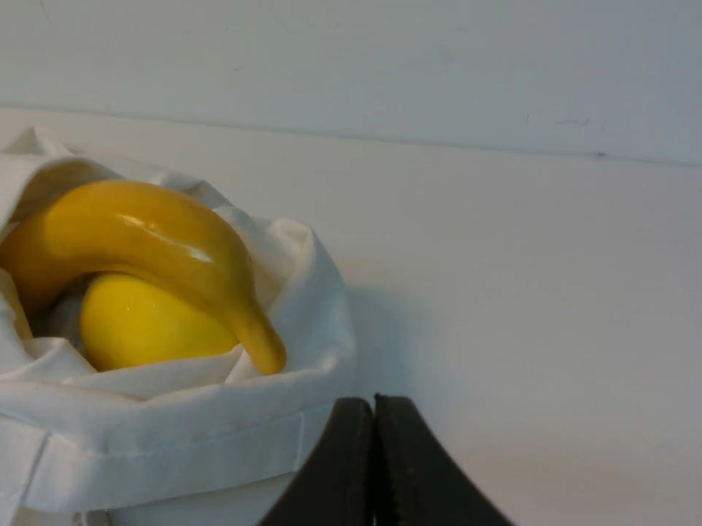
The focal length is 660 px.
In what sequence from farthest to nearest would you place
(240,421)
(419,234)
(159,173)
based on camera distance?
(419,234), (159,173), (240,421)

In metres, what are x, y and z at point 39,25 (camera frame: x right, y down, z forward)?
(-0.253, -0.193, 0.545)

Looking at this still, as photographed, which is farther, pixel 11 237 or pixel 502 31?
pixel 502 31

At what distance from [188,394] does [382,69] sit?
0.384 m

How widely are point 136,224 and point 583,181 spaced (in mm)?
405

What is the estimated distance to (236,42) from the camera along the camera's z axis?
21.39 inches

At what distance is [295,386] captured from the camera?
25.9 centimetres

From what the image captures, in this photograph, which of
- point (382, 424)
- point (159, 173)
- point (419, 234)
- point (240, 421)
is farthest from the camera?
point (419, 234)

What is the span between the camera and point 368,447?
0.096m

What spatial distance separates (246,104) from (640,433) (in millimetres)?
407

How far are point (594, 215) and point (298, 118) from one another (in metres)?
0.258

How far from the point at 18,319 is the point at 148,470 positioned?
71 mm

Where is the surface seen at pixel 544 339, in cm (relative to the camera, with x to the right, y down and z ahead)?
(11.0, 4.4, 37.8)

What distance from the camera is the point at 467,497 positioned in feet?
0.266

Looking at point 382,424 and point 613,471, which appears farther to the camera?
point 613,471

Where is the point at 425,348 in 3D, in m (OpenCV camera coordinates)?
(0.041, 0.047, 0.365)

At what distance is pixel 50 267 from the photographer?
0.277m

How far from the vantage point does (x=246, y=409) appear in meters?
0.246

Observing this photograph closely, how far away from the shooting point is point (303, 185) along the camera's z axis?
0.510 meters

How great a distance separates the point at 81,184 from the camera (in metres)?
0.286

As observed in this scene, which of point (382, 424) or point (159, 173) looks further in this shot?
point (159, 173)

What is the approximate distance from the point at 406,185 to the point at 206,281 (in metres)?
0.297

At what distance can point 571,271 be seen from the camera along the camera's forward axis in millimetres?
438
